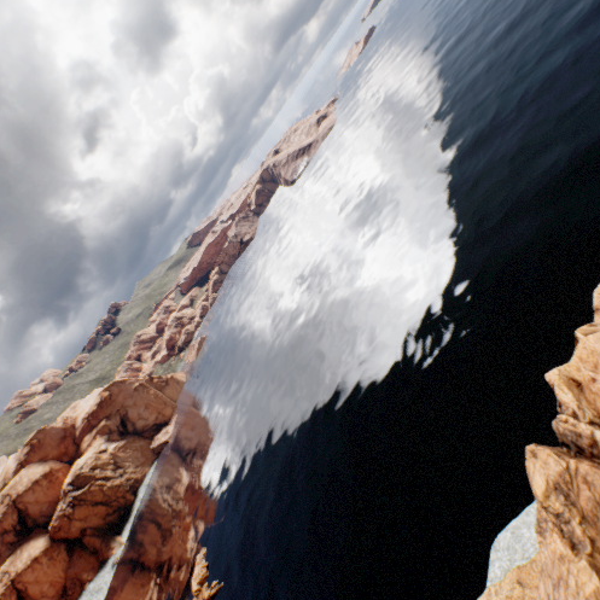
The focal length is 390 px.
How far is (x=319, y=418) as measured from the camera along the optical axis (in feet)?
162

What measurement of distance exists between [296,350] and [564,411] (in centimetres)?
5171

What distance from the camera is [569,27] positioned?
5005 centimetres

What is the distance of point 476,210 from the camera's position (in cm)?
4574

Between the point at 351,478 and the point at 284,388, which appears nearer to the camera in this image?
the point at 351,478

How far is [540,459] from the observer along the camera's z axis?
636 inches

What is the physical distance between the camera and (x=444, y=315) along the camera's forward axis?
40.8 m

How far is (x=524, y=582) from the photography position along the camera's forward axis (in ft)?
72.6

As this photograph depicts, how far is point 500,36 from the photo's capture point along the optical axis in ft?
215

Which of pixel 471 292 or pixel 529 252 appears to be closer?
pixel 529 252

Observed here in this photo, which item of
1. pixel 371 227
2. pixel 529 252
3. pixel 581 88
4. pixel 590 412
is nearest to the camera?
pixel 590 412

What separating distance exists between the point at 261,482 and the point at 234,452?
12.8m

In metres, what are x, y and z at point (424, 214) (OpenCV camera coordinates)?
(17.69, -12.33, 54.99)

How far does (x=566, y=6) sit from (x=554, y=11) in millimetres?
2153

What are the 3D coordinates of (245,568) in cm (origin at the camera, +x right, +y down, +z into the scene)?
(-627, 3073, 4575)

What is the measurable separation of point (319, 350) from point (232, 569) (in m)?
29.3

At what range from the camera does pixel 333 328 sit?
5892 centimetres

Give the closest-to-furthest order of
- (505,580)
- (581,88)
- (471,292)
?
(505,580) → (471,292) → (581,88)

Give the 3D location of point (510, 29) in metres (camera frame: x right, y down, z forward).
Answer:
(35.33, -45.60, 64.04)

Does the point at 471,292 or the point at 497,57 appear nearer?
the point at 471,292

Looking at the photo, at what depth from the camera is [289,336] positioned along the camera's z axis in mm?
71332

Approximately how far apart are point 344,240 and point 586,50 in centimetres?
4222

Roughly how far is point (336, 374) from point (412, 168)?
1527 inches
